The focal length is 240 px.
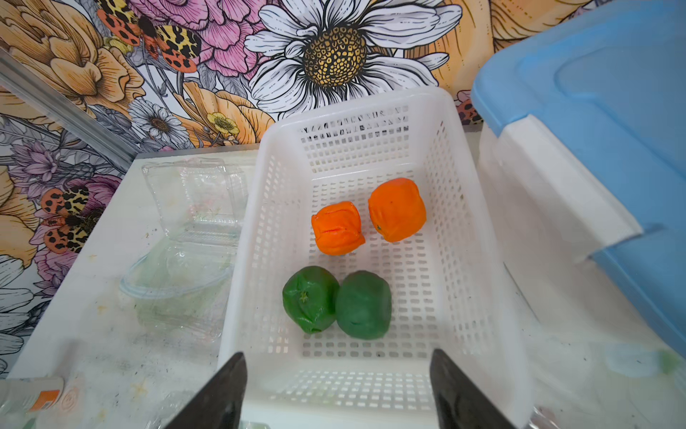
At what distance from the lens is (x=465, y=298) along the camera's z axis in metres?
0.240

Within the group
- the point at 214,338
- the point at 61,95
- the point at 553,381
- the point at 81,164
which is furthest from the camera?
the point at 81,164

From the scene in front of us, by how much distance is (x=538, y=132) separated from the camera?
0.166 m

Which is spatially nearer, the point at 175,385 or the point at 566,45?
the point at 566,45

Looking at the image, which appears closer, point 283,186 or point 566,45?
point 566,45

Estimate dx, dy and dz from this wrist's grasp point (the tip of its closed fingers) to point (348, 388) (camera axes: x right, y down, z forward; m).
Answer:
(0.011, 0.100, 0.140)

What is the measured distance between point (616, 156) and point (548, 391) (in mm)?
223

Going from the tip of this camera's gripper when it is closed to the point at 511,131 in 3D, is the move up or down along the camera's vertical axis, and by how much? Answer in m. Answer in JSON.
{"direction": "up", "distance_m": 0.113}

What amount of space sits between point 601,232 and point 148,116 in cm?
72.6

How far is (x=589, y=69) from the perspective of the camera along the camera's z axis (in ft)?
0.587

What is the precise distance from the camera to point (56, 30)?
1.290 ft

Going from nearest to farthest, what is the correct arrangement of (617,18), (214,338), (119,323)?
(617,18) → (214,338) → (119,323)

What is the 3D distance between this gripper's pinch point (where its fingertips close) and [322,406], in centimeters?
14.3

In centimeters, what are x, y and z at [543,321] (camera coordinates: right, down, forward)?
(21.8, 9.6, 25.1)

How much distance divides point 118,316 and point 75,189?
359 mm

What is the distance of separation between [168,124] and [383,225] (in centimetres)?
54.2

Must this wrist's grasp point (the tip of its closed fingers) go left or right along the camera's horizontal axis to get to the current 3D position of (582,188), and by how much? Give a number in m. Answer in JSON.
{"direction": "right", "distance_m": 0.147}

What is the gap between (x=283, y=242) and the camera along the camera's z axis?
0.346m

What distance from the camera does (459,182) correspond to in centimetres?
25.5

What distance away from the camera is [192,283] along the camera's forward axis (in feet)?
1.345

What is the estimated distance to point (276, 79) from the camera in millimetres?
405

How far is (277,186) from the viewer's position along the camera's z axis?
0.355m

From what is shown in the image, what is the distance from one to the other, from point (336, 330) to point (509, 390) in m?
0.190

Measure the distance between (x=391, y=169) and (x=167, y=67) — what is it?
1.381 feet

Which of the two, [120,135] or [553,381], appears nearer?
[553,381]

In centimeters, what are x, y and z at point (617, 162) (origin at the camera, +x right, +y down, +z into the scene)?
(17.3, -3.5, 14.7)

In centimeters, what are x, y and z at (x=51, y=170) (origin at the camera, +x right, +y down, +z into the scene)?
(-63.8, -11.2, 53.7)
